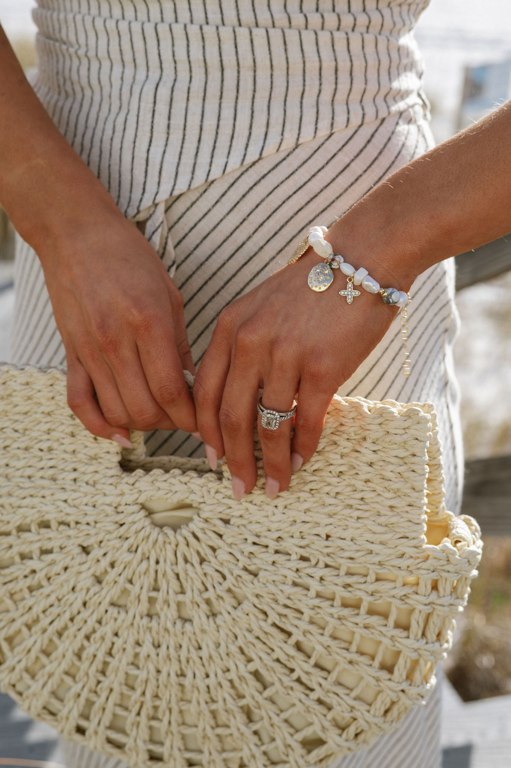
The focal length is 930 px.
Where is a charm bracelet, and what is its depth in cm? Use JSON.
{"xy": [353, 280], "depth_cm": 41.6}
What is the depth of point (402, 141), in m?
0.505
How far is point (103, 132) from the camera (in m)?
0.508
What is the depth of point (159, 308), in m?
0.445
